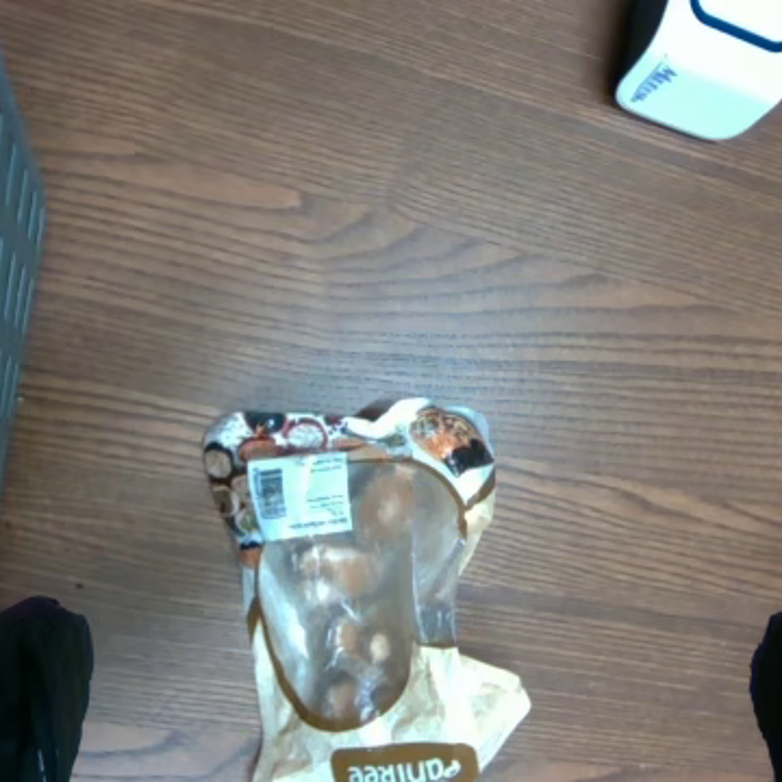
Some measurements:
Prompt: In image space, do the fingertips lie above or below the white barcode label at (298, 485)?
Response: below

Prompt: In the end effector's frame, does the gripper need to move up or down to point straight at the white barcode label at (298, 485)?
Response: down

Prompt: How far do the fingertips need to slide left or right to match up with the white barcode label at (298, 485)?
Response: 6 cm to the left

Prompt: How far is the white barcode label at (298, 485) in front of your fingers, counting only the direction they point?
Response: 22 cm

